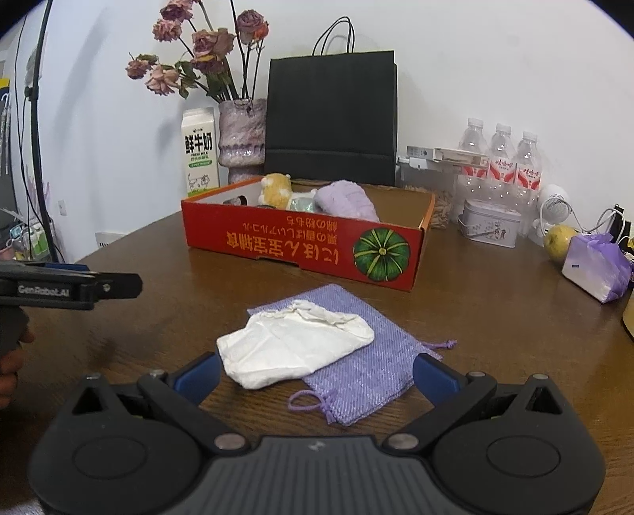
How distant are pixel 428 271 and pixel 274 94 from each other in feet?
1.43

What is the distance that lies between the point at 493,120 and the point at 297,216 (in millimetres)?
483

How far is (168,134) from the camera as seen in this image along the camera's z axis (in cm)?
70.4

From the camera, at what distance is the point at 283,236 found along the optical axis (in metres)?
0.33

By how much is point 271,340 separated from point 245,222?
0.19 metres

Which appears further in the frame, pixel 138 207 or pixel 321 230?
pixel 138 207

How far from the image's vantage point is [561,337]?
22.1 cm

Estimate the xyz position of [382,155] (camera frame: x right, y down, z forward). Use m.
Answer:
(0.110, -0.224, 0.466)

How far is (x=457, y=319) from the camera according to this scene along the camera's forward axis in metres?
0.26

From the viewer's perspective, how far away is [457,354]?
212mm

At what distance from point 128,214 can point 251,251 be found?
0.85 meters

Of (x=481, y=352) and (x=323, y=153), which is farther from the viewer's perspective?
(x=323, y=153)

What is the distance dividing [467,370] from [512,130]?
21.16 inches

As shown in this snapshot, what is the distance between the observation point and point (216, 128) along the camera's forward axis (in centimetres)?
58.4

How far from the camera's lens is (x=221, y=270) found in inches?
13.33

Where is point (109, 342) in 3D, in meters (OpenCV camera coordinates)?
(-0.189, 0.051, 0.214)

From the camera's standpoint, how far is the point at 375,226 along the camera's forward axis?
0.28 m

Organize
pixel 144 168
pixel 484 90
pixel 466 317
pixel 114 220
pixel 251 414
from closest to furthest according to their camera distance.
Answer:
pixel 251 414
pixel 466 317
pixel 484 90
pixel 144 168
pixel 114 220

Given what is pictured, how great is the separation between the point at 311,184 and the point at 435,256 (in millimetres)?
264

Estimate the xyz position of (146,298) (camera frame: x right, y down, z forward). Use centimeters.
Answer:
(-18.6, 1.4, 27.9)

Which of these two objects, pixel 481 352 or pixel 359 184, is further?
pixel 359 184

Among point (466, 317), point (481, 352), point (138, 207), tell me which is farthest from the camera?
point (138, 207)

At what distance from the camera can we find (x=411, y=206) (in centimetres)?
46.1
